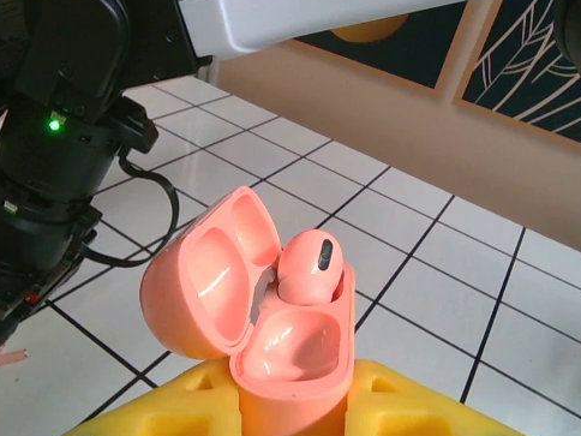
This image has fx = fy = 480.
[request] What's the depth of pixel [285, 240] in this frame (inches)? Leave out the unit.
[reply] 19.7
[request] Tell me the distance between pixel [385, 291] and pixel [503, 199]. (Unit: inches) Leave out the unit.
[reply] 13.4
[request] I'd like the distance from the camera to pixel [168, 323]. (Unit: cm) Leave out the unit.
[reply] 7.7
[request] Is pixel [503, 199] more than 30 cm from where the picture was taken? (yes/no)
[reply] yes
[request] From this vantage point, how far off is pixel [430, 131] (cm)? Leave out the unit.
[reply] 72.5
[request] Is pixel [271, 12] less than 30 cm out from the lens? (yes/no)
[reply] yes
